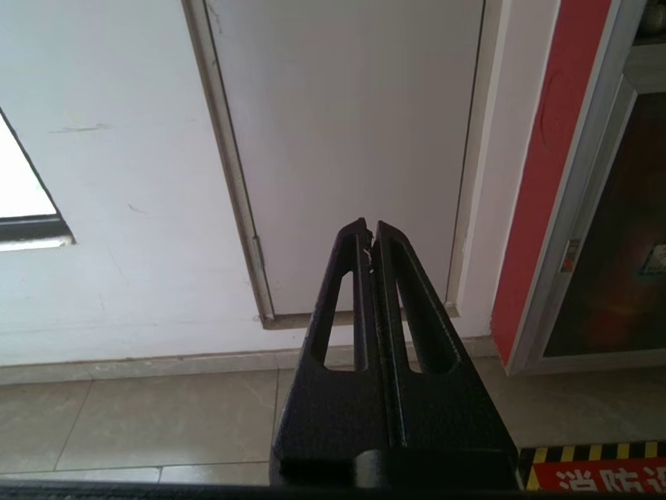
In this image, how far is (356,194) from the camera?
1093mm

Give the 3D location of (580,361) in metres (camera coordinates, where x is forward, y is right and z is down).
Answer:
(1.171, 0.650, 0.290)

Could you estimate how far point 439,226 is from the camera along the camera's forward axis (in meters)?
1.16

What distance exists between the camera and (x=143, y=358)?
1.45 metres

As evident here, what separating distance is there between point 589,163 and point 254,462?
107.9 cm

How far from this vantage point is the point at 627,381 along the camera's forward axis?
1.32 metres

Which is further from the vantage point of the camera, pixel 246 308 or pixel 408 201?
pixel 246 308

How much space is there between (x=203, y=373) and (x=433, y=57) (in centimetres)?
114.1

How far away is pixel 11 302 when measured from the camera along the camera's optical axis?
4.248 ft

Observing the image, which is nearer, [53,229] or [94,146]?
[94,146]

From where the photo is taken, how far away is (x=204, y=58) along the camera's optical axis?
0.89 metres

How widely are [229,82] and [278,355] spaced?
2.747ft

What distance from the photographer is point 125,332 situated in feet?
4.52

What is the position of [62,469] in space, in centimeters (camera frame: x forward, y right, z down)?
(126.8, -76.2, 62.0)

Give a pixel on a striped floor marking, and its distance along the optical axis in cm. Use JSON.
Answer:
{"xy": [642, 473], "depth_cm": 113.3}

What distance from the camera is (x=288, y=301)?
4.362 feet

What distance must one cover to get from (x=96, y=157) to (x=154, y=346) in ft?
2.16

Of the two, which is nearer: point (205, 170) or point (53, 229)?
point (205, 170)
